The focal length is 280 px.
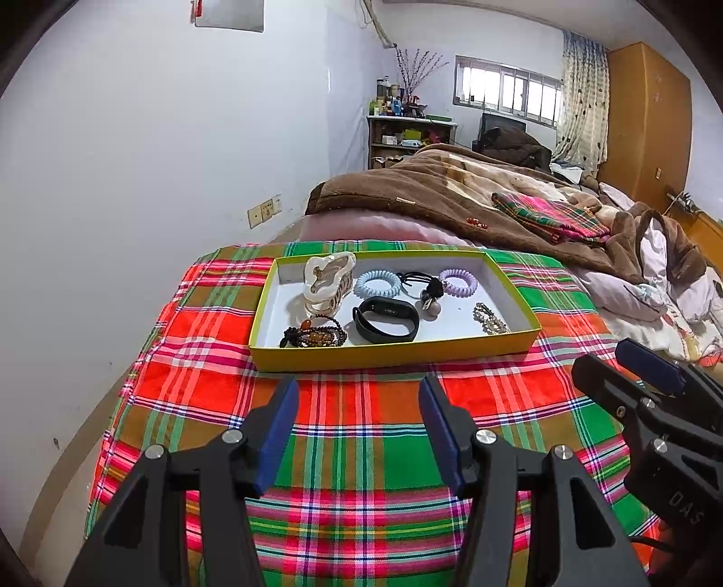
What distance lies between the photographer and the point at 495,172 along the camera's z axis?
977 mm

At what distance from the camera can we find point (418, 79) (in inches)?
72.57

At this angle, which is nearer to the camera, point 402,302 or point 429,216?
point 402,302

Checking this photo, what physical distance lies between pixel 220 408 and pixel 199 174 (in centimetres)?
96.0

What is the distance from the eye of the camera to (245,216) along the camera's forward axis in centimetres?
111.6

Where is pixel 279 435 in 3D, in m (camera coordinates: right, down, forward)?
(-0.027, 0.044, 0.088)

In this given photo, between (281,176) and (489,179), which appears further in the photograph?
(281,176)

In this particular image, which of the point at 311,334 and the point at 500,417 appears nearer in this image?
the point at 500,417

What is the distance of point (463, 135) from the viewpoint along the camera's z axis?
2065mm

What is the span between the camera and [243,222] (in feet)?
3.674

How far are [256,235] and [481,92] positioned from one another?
238.9 centimetres

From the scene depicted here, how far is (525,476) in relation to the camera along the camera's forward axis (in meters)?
0.060

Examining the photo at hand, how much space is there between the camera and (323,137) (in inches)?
58.01

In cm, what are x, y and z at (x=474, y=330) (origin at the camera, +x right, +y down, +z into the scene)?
(12.5, 2.1, 27.6)

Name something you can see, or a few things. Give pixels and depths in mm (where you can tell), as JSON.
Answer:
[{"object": "brown blanket", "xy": [452, 193], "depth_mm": 660}, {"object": "pearl clip", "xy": [490, 318], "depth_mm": 289}, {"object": "white wall", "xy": [135, 180], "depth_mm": 575}, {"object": "purple coil tie", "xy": [457, 281]}, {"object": "dark bead bracelet", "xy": [313, 334]}, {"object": "blue coil hair tie", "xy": [377, 284]}]

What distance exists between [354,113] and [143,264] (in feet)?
5.968

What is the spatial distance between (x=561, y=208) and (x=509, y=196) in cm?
27.1

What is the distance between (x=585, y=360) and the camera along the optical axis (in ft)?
0.325
